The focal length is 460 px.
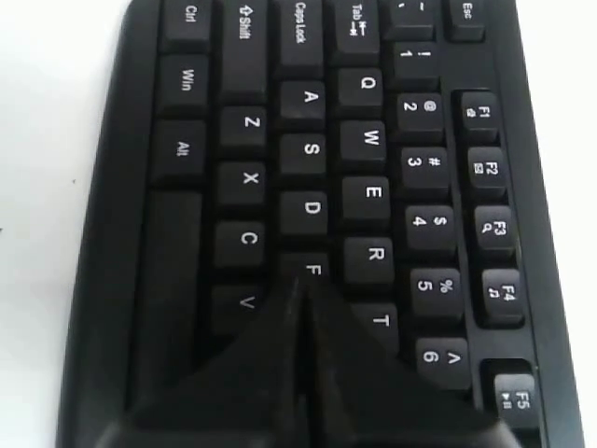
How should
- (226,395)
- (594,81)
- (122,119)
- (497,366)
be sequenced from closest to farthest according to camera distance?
(226,395) < (497,366) < (122,119) < (594,81)

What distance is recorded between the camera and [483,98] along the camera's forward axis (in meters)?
0.151

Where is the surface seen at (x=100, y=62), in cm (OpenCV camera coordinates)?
(-7.5, -5.4, 17.5)

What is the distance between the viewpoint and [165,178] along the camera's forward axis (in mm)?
144

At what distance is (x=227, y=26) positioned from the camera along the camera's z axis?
0.516ft

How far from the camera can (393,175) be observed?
0.145m

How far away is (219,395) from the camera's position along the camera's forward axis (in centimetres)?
6.2

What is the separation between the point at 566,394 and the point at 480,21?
12.1 centimetres

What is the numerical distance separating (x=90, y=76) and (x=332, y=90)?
3.62 inches

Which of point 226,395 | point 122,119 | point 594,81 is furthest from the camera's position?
point 594,81

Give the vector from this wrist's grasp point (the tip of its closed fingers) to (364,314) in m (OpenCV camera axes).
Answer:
(0.017, -0.003, 0.012)

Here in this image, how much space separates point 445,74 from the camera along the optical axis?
0.156m

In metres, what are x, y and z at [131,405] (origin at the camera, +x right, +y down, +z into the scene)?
(-0.045, 0.055, 0.126)

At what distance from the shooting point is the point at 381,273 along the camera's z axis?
0.135 m

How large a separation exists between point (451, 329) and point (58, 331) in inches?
4.79

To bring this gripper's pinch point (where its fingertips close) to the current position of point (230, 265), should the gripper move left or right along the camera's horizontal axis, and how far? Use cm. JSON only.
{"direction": "left", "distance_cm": 2.1}

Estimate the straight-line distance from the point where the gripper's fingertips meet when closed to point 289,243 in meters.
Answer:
0.029

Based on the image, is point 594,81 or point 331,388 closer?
point 331,388

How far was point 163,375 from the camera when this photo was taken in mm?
128

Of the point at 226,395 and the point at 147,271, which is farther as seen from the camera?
the point at 147,271

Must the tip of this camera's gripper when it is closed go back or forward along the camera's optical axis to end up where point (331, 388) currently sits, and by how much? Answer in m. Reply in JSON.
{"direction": "back", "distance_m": 0.055}

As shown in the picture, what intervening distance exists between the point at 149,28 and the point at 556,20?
15.7cm

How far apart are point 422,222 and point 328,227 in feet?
0.092

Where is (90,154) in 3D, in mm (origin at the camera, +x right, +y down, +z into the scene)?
(-74, -18, 165)

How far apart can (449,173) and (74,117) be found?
0.133 meters

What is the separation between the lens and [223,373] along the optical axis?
0.070 meters

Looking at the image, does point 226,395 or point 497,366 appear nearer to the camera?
point 226,395
